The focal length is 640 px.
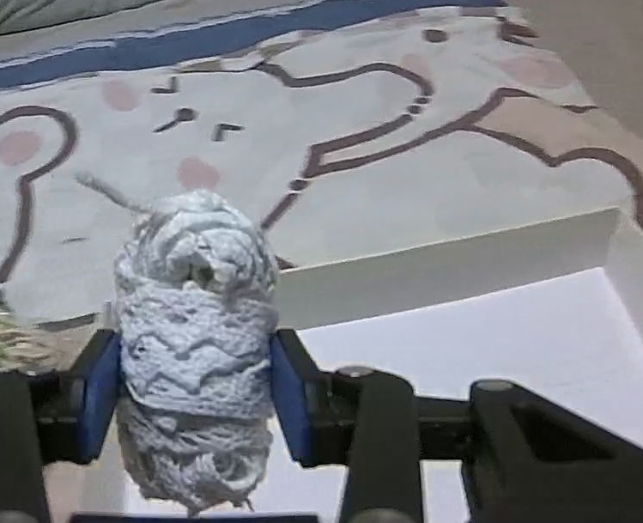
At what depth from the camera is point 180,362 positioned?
0.407 ft

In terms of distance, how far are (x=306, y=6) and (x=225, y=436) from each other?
23.73 inches

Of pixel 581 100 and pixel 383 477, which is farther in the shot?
pixel 581 100

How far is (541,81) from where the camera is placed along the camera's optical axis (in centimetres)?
51.9

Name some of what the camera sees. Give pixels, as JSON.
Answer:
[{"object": "lace roll", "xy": [192, 337]}]

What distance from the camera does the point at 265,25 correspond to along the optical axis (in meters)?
0.62

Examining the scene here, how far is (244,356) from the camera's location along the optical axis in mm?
128

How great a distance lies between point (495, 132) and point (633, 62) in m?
0.22

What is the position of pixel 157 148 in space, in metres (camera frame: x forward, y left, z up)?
(0.502, 0.132, 0.092)

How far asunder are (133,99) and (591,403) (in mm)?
441

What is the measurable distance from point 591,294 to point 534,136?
146 mm

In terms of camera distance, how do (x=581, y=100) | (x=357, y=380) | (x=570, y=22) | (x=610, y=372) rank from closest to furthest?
(x=357, y=380)
(x=610, y=372)
(x=581, y=100)
(x=570, y=22)

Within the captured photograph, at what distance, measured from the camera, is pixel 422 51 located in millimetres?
557

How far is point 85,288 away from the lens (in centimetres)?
40.9

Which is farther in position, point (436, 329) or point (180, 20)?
point (180, 20)

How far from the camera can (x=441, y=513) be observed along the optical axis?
28.1cm

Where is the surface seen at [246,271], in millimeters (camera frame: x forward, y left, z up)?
(133, 16, -2)

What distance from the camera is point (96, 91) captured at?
1.784ft
